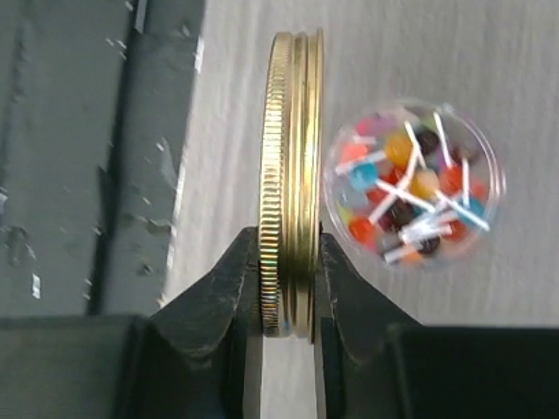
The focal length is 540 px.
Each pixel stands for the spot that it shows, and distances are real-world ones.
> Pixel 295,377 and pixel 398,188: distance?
5.1 inches.
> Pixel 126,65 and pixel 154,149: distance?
2.0 inches.
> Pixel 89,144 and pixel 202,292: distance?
9.2 inches.
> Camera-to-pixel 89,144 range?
12.1 inches.
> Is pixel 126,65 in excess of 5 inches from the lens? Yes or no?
Yes.
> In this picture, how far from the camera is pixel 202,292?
3.9 inches.
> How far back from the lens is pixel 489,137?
11.9 inches.
